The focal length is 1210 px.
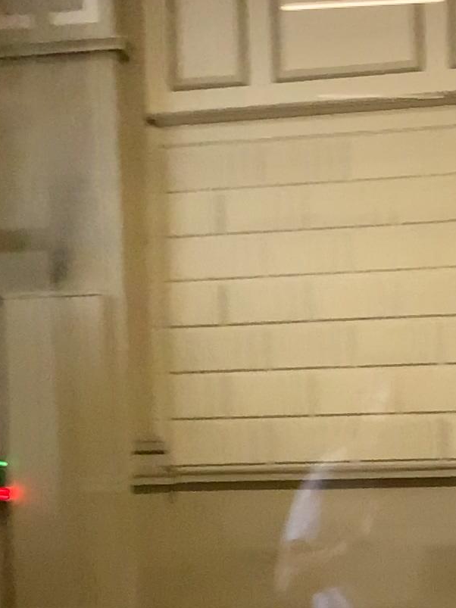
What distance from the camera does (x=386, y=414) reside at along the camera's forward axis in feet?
4.65

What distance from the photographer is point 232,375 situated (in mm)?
1444

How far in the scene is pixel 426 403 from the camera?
1.41 m

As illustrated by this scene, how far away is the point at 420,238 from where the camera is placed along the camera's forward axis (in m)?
1.44

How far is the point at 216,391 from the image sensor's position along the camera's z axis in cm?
144

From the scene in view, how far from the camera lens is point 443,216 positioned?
4.76 feet

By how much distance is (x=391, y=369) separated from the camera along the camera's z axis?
142cm
